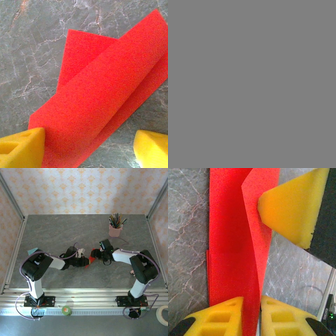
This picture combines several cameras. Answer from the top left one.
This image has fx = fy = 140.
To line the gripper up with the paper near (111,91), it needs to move 1 cm right.
